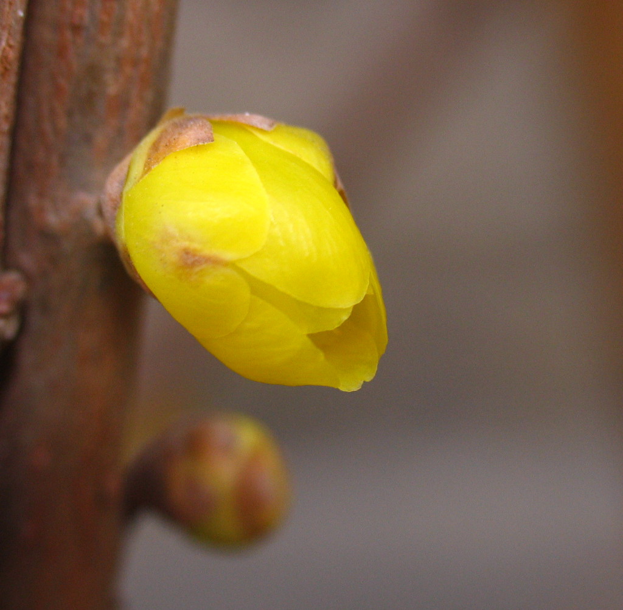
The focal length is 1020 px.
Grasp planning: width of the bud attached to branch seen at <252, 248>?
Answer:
approximately 0.9 centimetres
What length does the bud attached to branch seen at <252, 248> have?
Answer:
approximately 1.3 centimetres
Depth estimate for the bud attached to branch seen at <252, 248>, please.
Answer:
approximately 4.0 centimetres
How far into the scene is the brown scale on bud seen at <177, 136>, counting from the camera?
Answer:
approximately 4.3 centimetres
